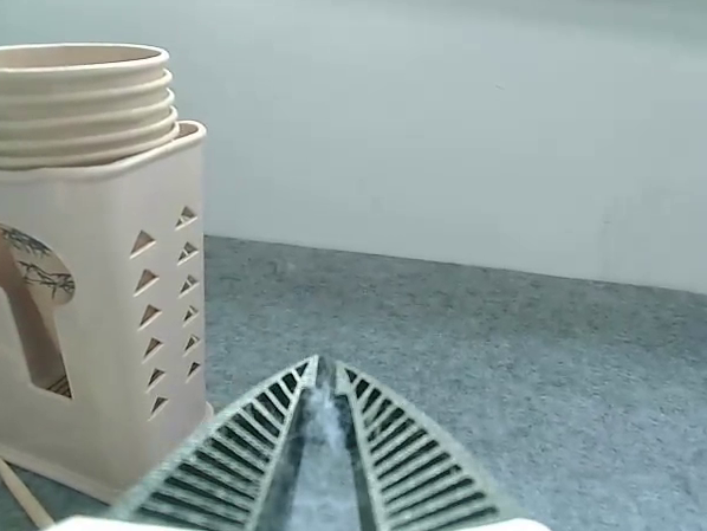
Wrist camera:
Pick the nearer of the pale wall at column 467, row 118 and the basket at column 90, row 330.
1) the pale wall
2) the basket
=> 2
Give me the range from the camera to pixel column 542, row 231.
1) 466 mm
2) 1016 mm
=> 1
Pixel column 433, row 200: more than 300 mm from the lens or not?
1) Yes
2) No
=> 1
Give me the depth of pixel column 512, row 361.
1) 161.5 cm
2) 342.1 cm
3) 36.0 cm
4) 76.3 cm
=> 3
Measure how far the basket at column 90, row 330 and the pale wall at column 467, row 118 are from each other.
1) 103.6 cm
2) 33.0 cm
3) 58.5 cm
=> 2
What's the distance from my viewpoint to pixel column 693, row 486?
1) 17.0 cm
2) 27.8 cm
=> 2
